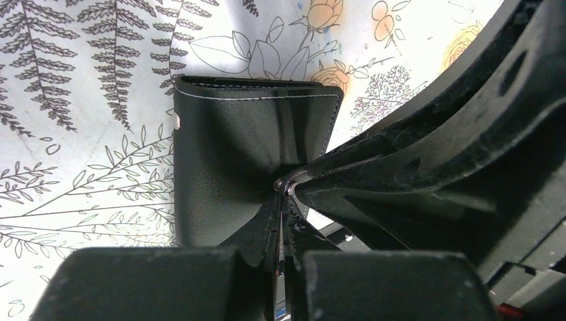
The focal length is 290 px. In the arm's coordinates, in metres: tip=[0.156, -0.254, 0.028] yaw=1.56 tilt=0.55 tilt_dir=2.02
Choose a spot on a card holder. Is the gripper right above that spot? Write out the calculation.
Card holder: at (254, 130)
Spot straight below the gripper: (263, 178)
Offset right in the picture ~ -0.009 m
Offset up in the picture ~ 0.042 m
Picture right, in the arm's axes = (cos(yaw), sin(yaw)) = (cos(1.56), sin(1.56)) = (0.011, 1.000)
Picture up, in the arm's axes = (-sin(yaw), cos(yaw)) = (-1.000, 0.011)
Move = offset right * picture right + offset up * picture up = -0.009 * (0.011, 1.000) + 0.042 * (-1.000, 0.011) = (-0.042, -0.009) m
New position = tip + move = (0.156, -0.254) + (-0.042, -0.009) = (0.114, -0.263) m
Length of the move = sqrt((-0.042)**2 + (-0.009)**2) = 0.043 m
Lined up (within 0.02 m)? 0.043 >= 0.02, so no
